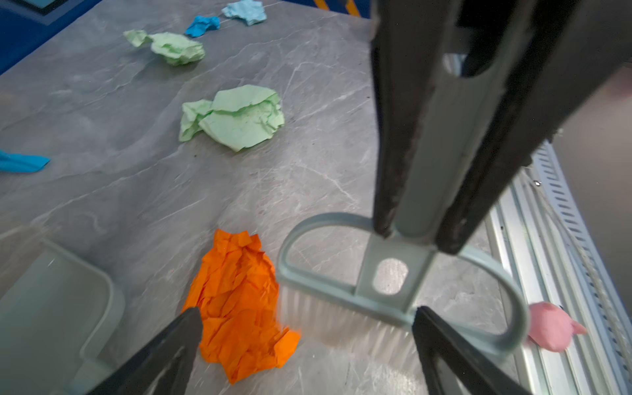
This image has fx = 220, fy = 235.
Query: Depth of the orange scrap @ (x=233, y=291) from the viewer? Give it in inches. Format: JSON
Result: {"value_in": 8.0}
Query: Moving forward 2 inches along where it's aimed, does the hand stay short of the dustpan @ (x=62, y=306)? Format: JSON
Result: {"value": true}
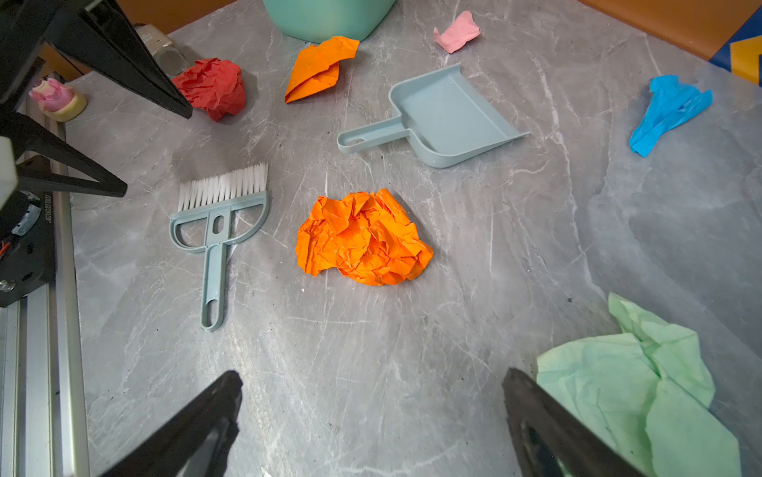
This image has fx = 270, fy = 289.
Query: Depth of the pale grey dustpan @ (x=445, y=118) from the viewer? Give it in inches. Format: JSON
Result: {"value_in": 12.2}
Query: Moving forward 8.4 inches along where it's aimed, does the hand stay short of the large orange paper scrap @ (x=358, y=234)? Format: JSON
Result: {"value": false}
